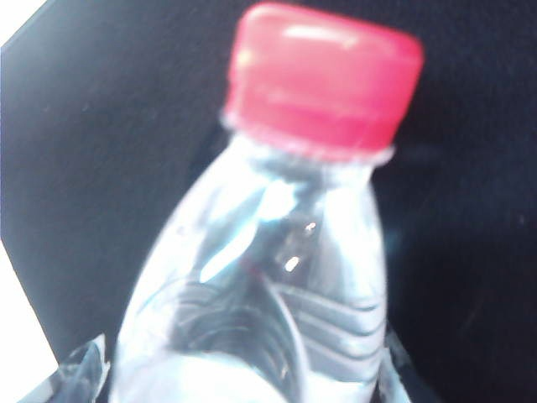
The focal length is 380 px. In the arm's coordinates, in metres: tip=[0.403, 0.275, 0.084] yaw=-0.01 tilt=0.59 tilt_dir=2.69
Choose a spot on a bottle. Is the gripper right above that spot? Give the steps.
Bottle: pixel (304, 337)
Going straight down, the gripper lands at: (306, 285)
Gap right in the image: about 0.014 m
Gap up in the image: about 0.002 m
Image right, in the arm's axes = (cos(yaw), sin(yaw)) = (cos(-0.01), sin(-0.01)) = (1.000, -0.010)
Image up, in the arm's axes = (-sin(yaw), cos(yaw)) = (0.010, 1.000)
Move = gap right * image right + gap up * image up = 0.014 * (1.000, -0.010) + 0.002 * (0.010, 1.000) = (0.014, 0.002) m
New position = tip + move = (0.403, 0.275) + (0.014, 0.002) = (0.417, 0.277) m
Distance to move = sqrt(0.014^2 + 0.002^2) = 0.014 m
Lined up (within 0.02 m)? 0.014 < 0.02, so yes
